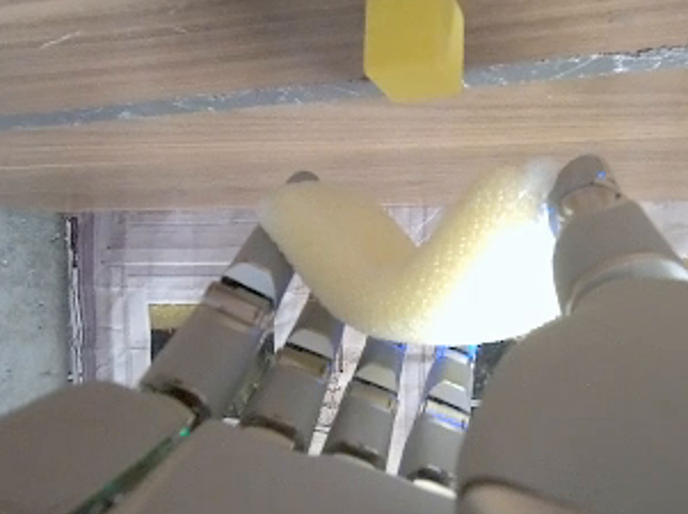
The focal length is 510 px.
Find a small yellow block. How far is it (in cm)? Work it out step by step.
Position in the image: (412, 12)
Endpoints: (366, 37), (462, 37)
Size in the image = 462 - 366 = 96 px
Real size ≈ 3.0 cm
Distance from the camera = focal length * real size / size in the image = 510 * 3.0 / 96 = 15.9 cm
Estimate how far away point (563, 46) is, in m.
0.193
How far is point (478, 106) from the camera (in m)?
0.251
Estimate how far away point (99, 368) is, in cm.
59.1
